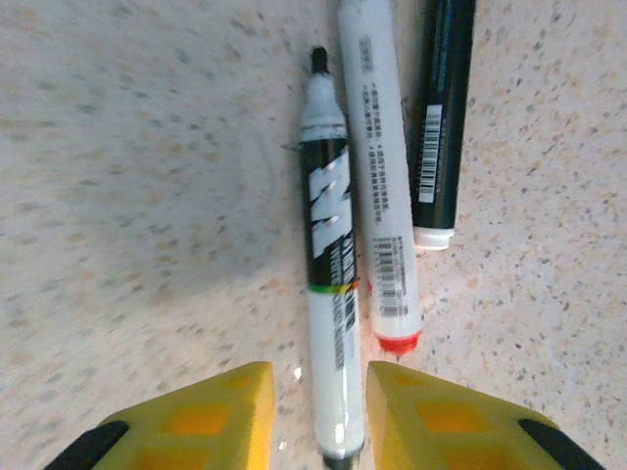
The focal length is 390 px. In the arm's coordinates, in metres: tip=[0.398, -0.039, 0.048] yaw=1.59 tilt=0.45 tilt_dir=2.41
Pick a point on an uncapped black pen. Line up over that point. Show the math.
Uncapped black pen: pixel (328, 284)
Where the gripper would land: (286, 330)
Gap right in the image ≈ 0.009 m
Gap up in the image ≈ 0.019 m
Image right, in the arm's axes = (cos(yaw), sin(yaw)) = (cos(1.59), sin(1.59)) = (-0.019, 1.000)
Image up, in the arm's axes = (-sin(yaw), cos(yaw)) = (-1.000, -0.019)
Move = gap right × image right + gap up × image up = 0.009 × (-0.019, 1.000) + 0.019 × (-1.000, -0.019) = (-0.019, 0.009) m
New position = tip + move = (0.398, -0.039) + (-0.019, 0.009) = (0.379, -0.030) m
Length of the move = √((-0.019)² + 0.009²) = 0.021 m
Lined up already (within 0.02 m)? 0.021 ≥ 0.02, so no
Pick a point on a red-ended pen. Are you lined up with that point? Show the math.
Red-ended pen: pixel (377, 176)
Where the gripper would land: (286, 330)
Gap right in the image ≈ 0.024 m
Gap up in the image ≈ 0.050 m
Image right, in the arm's axes = (cos(yaw), sin(yaw)) = (cos(1.59), sin(1.59)) = (-0.019, 1.000)
Image up, in the arm's axes = (-sin(yaw), cos(yaw)) = (-1.000, -0.019)
Move = gap right × image right + gap up × image up = 0.024 × (-0.019, 1.000) + 0.050 × (-1.000, -0.019) = (-0.050, 0.023) m
New position = tip + move = (0.398, -0.039) + (-0.050, 0.023) = (0.348, -0.016) m
Length of the move = √((-0.050)² + 0.023²) = 0.055 m
Lined up (within 0.02 m)? 0.055 ≥ 0.02, so no
